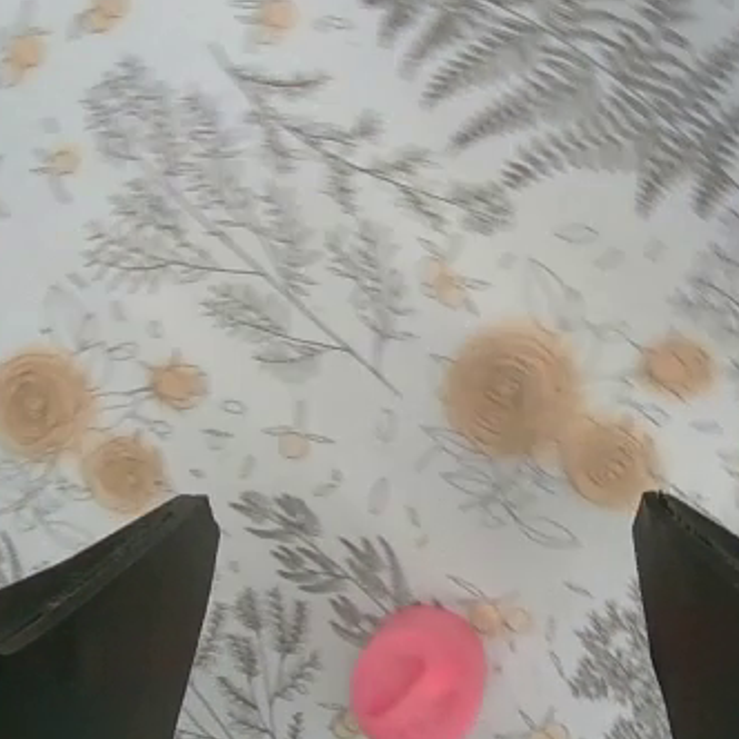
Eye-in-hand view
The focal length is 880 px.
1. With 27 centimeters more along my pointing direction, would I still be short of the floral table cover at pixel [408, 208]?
no
